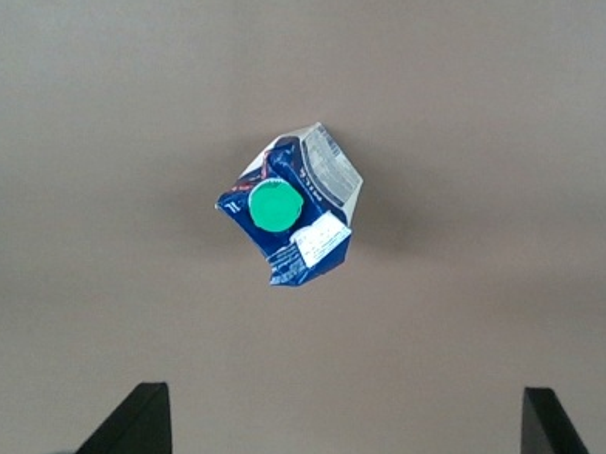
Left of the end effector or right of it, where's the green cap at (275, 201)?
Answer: left
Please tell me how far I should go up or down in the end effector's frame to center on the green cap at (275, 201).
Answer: up: 0.025m
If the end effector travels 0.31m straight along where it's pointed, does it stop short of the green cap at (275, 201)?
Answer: nope
